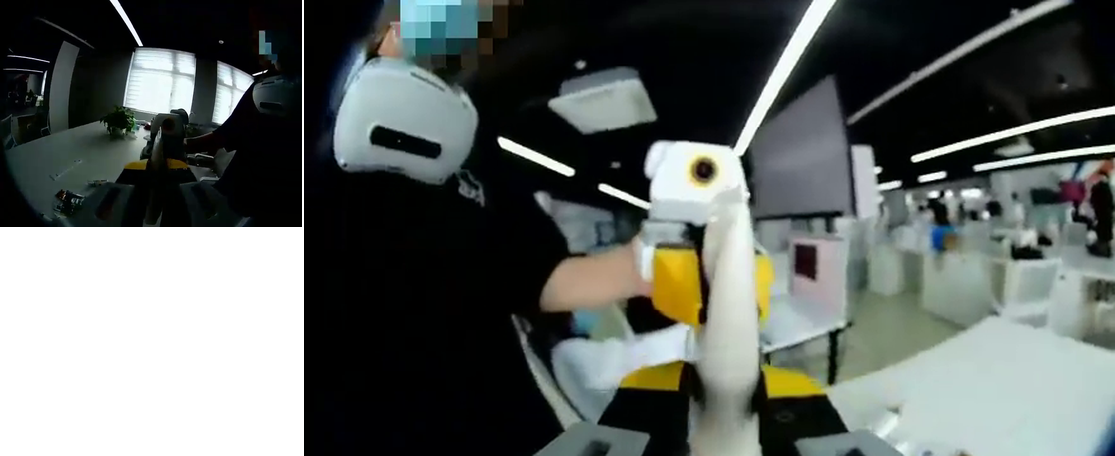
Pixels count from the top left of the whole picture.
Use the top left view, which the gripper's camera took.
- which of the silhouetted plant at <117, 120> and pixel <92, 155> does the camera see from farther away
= silhouetted plant at <117, 120>
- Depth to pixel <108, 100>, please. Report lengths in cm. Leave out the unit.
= 263.8
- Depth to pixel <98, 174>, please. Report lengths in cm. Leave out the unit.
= 44.6
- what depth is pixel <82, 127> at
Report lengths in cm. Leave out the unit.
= 107.4
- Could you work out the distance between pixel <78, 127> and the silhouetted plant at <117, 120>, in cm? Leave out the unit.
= 62.0
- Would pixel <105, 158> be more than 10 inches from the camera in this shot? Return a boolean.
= true
